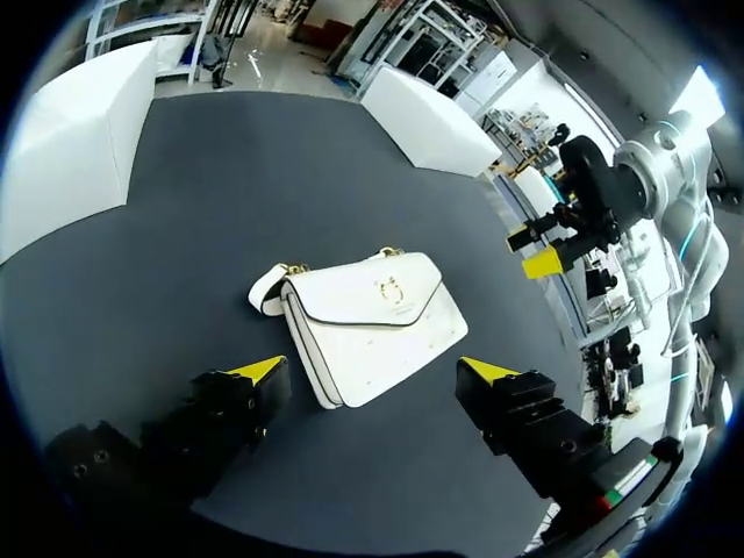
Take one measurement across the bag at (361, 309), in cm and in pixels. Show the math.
Real span ≈ 13.6 cm
Edge pixels: (332, 267), (407, 377)
Span in pixels = sqrt((407 - 332)^2 + (377 - 267)^2) = 133 px
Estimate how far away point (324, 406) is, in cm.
22.1
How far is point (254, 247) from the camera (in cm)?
27.2
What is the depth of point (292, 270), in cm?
25.5
